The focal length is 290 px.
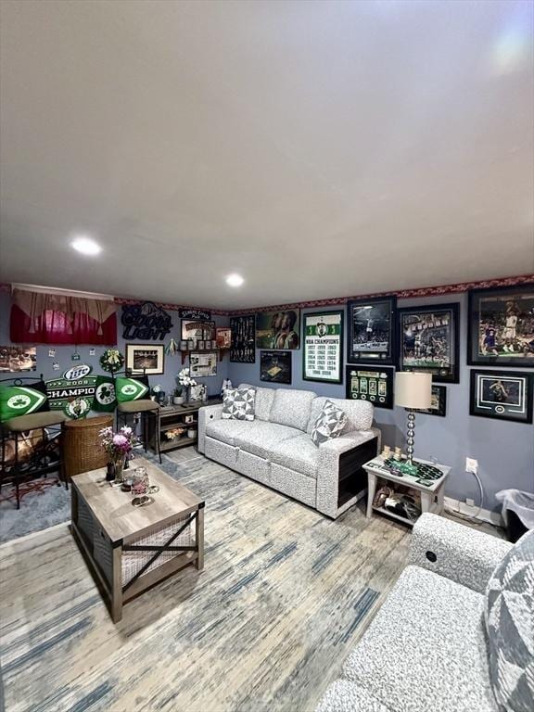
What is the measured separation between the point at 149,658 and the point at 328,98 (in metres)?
2.40

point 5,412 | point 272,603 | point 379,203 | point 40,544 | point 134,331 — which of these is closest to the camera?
point 379,203

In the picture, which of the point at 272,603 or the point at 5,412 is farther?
the point at 5,412

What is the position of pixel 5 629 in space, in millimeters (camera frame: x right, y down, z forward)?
(-1424, 1490, 1564)

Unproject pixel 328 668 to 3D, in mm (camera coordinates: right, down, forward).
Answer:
(300, 1522, 1399)

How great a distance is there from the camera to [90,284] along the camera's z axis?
10.1 feet

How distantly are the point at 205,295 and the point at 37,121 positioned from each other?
8.93ft

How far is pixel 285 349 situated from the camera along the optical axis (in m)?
4.39

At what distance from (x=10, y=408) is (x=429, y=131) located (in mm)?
4141

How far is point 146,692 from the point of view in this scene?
129 cm

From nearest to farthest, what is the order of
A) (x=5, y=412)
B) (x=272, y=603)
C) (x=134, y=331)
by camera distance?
(x=272, y=603), (x=5, y=412), (x=134, y=331)

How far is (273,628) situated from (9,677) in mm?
1268

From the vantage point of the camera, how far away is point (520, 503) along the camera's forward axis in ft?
7.80

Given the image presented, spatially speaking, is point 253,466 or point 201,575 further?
point 253,466

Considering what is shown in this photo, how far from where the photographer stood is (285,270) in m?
2.40

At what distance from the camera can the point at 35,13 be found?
0.57m

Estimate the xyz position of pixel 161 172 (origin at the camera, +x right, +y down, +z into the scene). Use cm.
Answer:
(-40, -70, 109)

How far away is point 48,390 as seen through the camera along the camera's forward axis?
11.4 ft

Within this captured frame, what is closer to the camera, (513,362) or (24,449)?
(513,362)

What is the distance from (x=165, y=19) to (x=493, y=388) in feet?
10.7

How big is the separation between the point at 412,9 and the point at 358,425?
3080 mm

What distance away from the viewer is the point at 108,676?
134 centimetres

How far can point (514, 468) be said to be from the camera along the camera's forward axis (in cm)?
256
